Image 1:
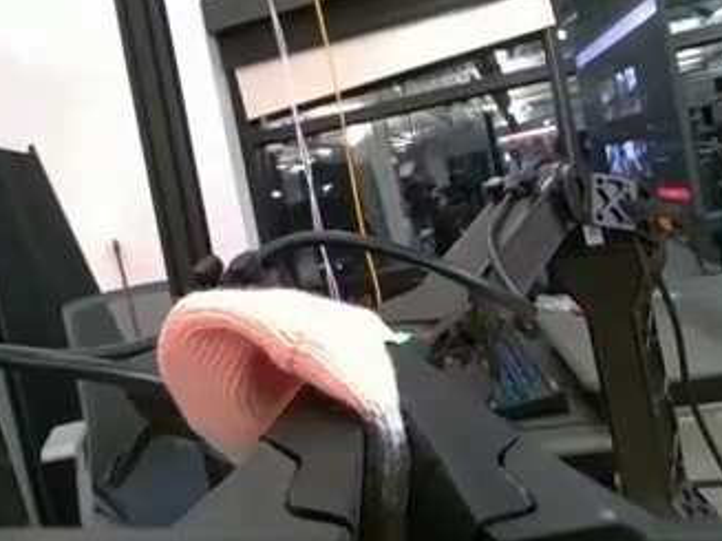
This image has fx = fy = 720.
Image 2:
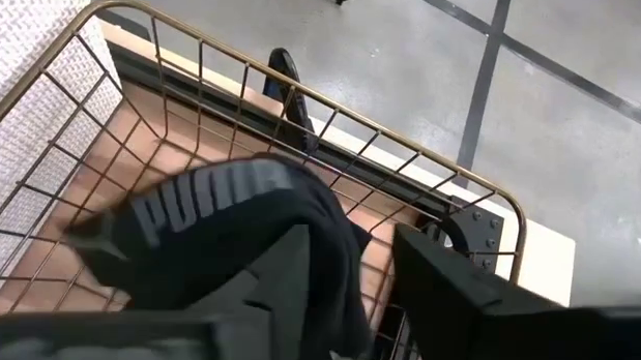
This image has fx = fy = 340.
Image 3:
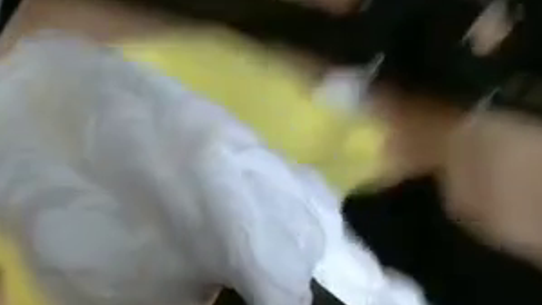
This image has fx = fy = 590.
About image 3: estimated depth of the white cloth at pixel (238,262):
9.4 centimetres
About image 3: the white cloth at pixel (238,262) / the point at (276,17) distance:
48.9 centimetres
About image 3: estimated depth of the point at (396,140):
52.0 centimetres
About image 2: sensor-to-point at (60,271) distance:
23.8 centimetres
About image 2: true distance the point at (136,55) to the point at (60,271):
17.4 centimetres
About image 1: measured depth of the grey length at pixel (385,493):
8.0 centimetres
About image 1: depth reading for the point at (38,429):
250.9 centimetres
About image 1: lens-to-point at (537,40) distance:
342.2 centimetres
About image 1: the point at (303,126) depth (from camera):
359.0 centimetres
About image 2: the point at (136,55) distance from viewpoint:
27.3 centimetres
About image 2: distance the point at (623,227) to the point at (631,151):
34.7 centimetres
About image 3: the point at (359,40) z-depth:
56.7 centimetres
